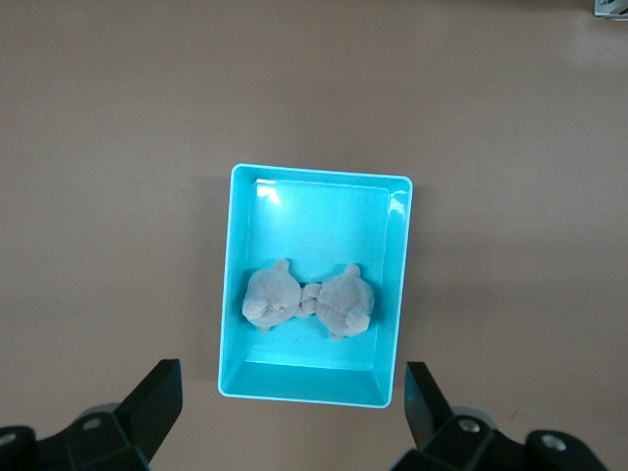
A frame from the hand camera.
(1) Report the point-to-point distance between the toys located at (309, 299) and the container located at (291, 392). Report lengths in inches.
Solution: 5.4 inches or so.
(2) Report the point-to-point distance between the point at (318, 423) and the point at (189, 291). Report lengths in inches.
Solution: 12.0 inches or so.
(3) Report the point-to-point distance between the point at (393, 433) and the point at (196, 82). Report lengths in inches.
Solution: 25.8 inches or so.
